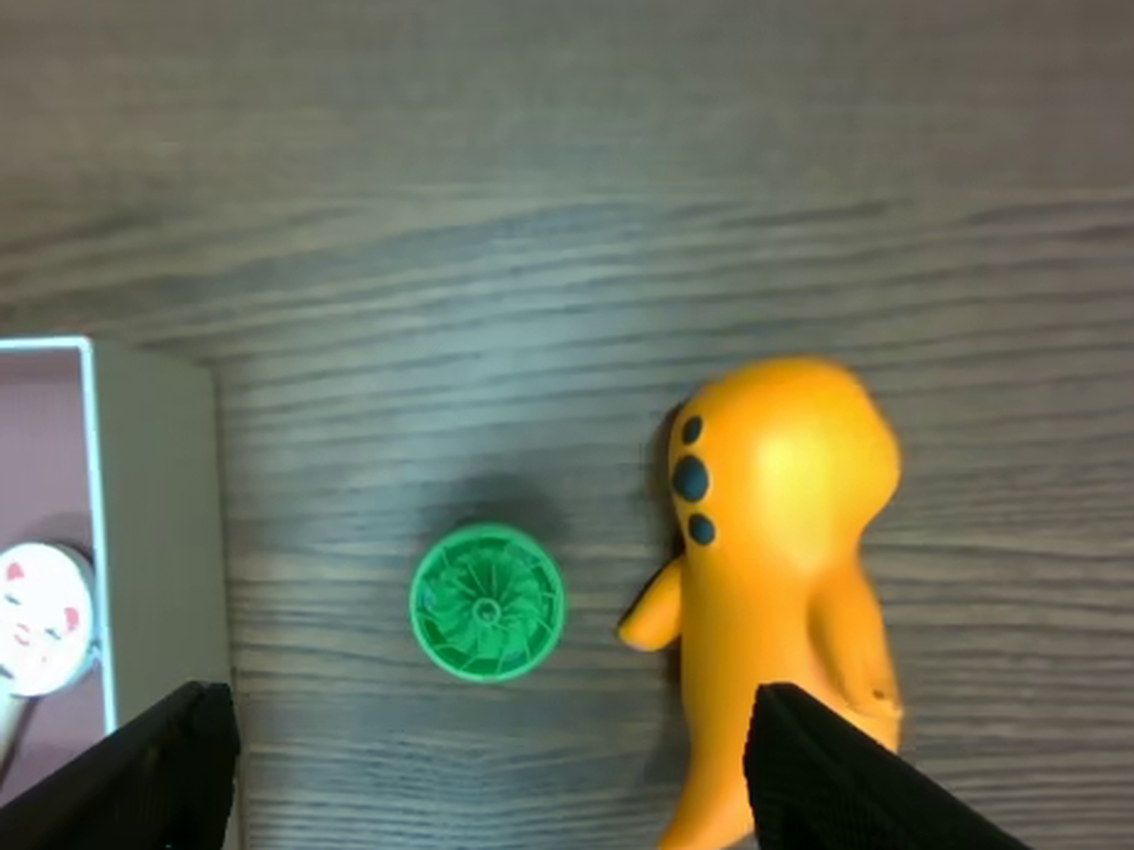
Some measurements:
- Does the part of the box located at (155, 466) lie within pixel columns 0 to width / 2?
- yes
- To slide the box located at (155, 466) toward the centre of the photo, which side of it should you push on, left or right?
- left
